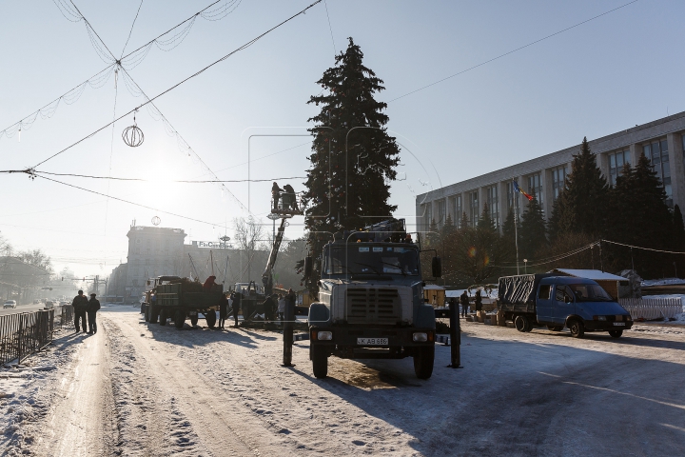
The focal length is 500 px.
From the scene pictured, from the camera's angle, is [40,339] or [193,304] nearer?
[40,339]

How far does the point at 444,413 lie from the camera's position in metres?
7.11

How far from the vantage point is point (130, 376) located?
33.2ft

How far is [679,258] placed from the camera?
5266cm

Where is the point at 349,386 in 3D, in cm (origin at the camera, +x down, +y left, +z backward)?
(297, -13, -938)

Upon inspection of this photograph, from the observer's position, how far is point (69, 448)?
547 centimetres

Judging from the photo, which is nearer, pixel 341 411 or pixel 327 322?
pixel 341 411

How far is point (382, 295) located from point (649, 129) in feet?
225

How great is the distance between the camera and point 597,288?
1908cm

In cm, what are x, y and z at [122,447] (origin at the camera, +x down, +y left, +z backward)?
(242, 244, -550)

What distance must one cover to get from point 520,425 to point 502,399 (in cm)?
165

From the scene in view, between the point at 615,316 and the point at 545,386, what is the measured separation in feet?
34.1

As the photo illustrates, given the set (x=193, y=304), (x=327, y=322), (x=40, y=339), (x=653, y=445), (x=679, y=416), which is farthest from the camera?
(x=193, y=304)

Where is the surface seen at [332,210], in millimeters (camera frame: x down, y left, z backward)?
(-940, 534, -26547)

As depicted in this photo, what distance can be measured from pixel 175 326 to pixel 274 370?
47.3 feet

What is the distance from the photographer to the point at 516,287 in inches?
903

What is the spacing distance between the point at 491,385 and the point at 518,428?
3118 millimetres

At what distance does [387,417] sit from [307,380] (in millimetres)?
3259

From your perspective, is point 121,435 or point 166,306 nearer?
point 121,435

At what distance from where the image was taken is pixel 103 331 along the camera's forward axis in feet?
73.7

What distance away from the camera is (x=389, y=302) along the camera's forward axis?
948 cm

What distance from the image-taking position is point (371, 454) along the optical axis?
5.24m

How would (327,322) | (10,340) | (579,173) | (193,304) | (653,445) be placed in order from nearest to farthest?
(653,445)
(327,322)
(10,340)
(193,304)
(579,173)
